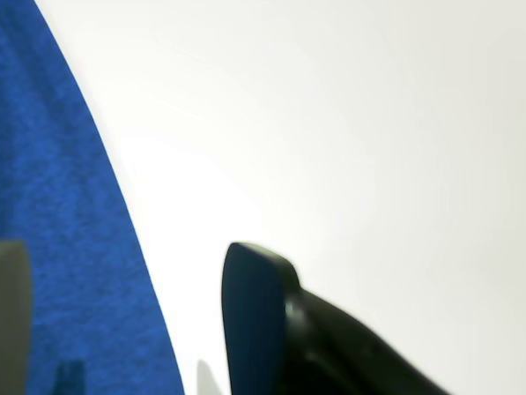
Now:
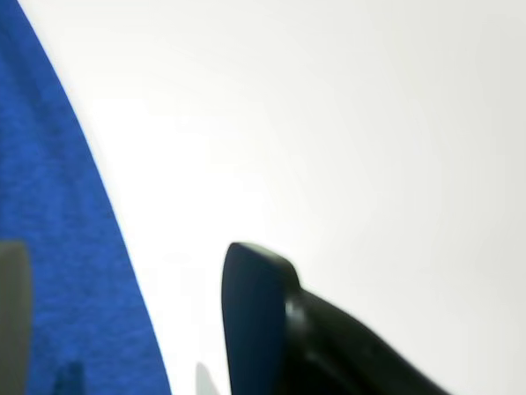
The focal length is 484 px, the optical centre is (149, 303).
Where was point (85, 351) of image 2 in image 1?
[97, 350]
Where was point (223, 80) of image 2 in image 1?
[237, 79]
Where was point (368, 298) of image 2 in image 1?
[383, 299]
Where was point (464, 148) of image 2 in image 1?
[480, 149]
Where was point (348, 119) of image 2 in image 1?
[362, 119]
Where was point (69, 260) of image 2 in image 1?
[81, 259]
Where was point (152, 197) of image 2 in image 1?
[165, 196]
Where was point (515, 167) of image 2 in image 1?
out of view
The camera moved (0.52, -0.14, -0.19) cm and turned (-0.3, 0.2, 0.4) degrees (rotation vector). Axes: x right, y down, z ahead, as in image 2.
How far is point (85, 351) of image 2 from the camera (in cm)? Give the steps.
Match in image 1: (97, 350)
Lens distortion: small
Corrected for the turn = (97, 350) rotated by (0.3, -0.2, -0.4) degrees = (96, 348)
Parallax in x = 96 − 85 = 11 px
Pixels from centre = 96 − 149 = -53 px
Depth = (focal length × move right − pixels from centre × move ahead) ÷ parallax = (484 × 0.52 − (-53) × (-0.19)) ÷ 11 = (251.68 − 10.07) ÷ 11 = 241.61 ÷ 11 = 22.0 cm
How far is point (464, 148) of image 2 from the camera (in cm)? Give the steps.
Match in image 1: (480, 149)
Lens distortion: small
Corrected for the turn = (480, 149) rotated by (0.3, -0.2, -0.4) degrees = (477, 144)
Parallax in x = 477 − 464 = 13 px
Pixels from centre = 477 − 149 = 328 px
Depth = (focal length × move right − pixels from centre × move ahead) ÷ parallax = (484 × 0.52 − 328 × (-0.19)) ÷ 13 = (251.68 − (-62.32)) ÷ 13 = 314 ÷ 13 = 24.2 cm
